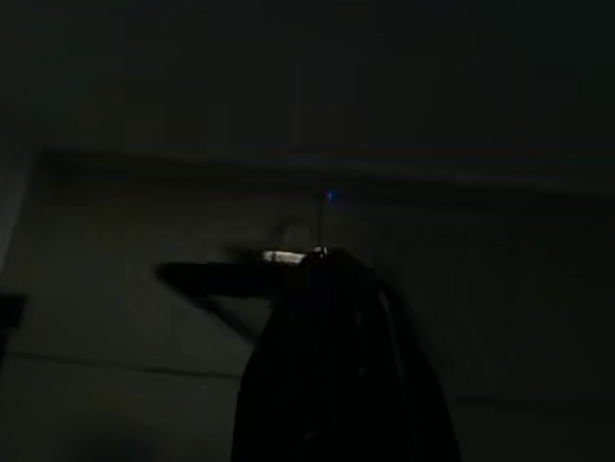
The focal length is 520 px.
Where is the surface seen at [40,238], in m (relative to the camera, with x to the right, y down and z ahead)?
(-0.443, 0.013, 0.836)

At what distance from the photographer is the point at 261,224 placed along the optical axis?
854mm

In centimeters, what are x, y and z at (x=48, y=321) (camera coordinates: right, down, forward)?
(-41.8, 14.5, 81.9)

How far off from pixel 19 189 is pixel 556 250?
897 millimetres

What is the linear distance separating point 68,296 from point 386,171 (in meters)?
0.562

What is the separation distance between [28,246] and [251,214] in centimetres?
37.2

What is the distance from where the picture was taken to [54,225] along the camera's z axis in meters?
0.841

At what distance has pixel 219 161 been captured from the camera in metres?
0.882

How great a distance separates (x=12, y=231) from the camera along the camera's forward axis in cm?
82.8

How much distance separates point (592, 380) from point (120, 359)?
29.77 inches

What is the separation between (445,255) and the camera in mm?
851

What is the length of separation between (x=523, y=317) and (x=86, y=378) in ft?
2.313

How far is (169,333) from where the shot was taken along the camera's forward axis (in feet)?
2.697

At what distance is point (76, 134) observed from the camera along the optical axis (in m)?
0.826

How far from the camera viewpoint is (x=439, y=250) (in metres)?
0.852

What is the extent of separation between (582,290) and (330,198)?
1.448ft

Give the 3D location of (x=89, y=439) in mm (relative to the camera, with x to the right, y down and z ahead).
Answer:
(-340, 325, 801)

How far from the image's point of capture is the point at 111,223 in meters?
0.845
